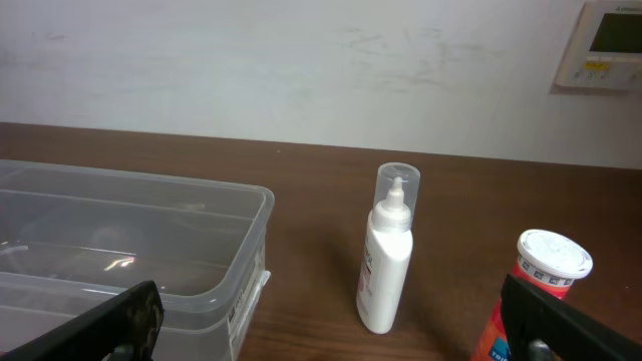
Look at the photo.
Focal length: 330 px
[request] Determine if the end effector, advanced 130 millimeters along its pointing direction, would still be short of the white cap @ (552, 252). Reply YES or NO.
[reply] NO
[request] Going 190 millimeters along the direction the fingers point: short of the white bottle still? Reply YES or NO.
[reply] NO
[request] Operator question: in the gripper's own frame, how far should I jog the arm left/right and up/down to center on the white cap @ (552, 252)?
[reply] Shift 124 millimeters right and 35 millimeters down.
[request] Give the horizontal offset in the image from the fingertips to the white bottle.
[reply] Probably 50 millimeters right.
